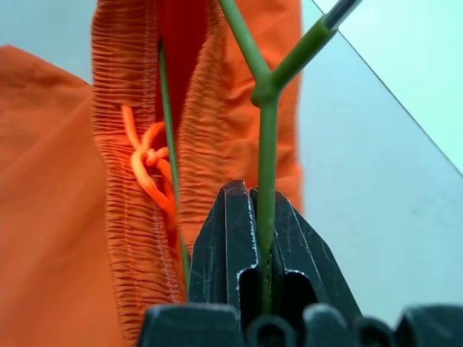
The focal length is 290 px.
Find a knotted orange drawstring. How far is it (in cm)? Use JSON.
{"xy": [145, 157], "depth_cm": 13.3}
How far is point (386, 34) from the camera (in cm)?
36.4
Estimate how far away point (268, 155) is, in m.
0.073
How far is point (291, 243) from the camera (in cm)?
6.7
